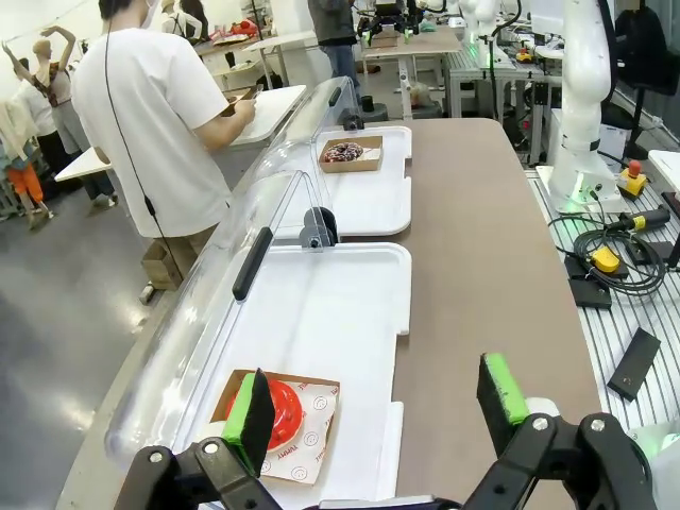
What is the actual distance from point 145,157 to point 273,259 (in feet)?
1.534

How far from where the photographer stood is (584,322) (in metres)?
0.625

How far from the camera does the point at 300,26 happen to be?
2.899 metres

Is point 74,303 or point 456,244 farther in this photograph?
point 74,303

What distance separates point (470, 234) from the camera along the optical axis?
0.644 meters

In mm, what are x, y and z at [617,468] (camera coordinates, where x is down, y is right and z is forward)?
(48, 65, 63)

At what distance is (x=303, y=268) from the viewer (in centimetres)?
62.5

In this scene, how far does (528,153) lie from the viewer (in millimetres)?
2408

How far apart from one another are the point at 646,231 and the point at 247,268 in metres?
0.950

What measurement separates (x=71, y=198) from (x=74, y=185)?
313 mm

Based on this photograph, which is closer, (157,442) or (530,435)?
(530,435)

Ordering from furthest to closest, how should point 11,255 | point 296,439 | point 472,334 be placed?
point 11,255 → point 472,334 → point 296,439

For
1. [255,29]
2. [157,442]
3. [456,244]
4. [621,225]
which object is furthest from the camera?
[255,29]

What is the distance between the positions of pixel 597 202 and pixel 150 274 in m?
2.067

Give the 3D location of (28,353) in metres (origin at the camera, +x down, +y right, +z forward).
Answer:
(0.561, -1.877, 1.744)

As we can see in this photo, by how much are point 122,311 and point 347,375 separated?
1884mm

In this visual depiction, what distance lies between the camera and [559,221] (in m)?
0.846

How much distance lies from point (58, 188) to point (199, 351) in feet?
14.502

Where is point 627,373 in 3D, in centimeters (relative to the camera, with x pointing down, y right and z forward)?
(19.3, 49.4, 50.7)

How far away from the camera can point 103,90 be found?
715 millimetres

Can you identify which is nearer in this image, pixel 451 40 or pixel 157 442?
pixel 157 442

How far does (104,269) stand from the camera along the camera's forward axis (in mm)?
2240

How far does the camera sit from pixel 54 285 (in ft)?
7.230
